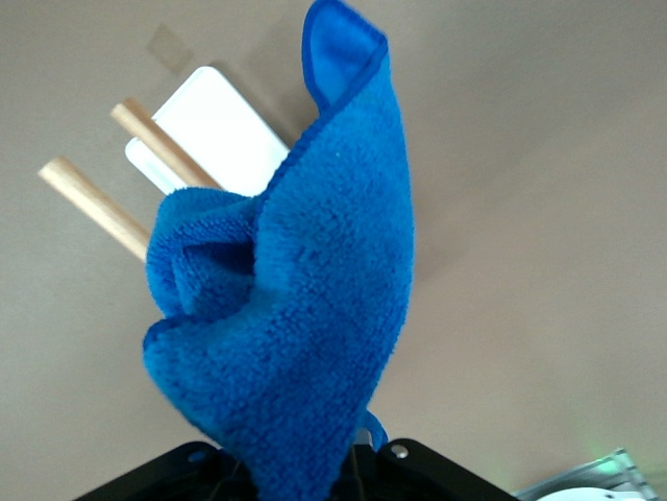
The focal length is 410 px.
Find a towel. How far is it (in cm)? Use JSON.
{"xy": [302, 313], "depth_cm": 8.5}
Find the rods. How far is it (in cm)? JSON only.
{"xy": [92, 200], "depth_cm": 21.9}
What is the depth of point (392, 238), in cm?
10.0
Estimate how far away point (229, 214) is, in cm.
9.4
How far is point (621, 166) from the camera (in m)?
0.34
